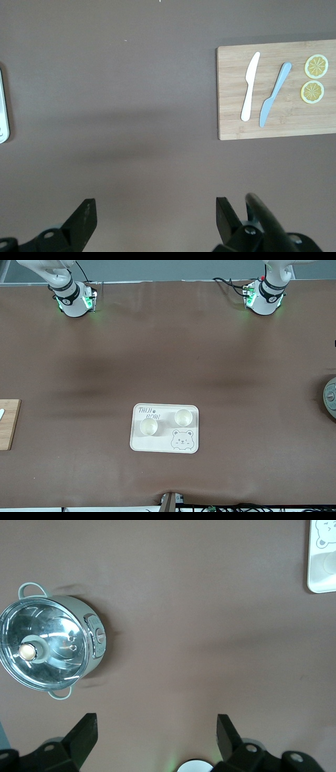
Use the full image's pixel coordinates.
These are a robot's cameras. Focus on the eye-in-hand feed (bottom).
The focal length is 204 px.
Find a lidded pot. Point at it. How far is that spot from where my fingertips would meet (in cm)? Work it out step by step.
Where the fingertips would meet: pixel (157, 725), depth ~ 16.4 cm
Lidded pot: pixel (50, 646), depth ~ 53.1 cm
Forward = object depth - fingertip depth = 53.1 - 16.4 = 36.7 cm
Right of the fingertips ~ -30.2 cm
Down from the fingertips ~ -6.8 cm
Total distance = sqrt(forward**2 + right**2 + down**2) = sqrt(36.7**2 + (-30.2)**2 + (-6.8)**2) = 48.0 cm
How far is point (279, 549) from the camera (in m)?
0.554
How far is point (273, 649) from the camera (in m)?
0.618
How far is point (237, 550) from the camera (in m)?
0.559
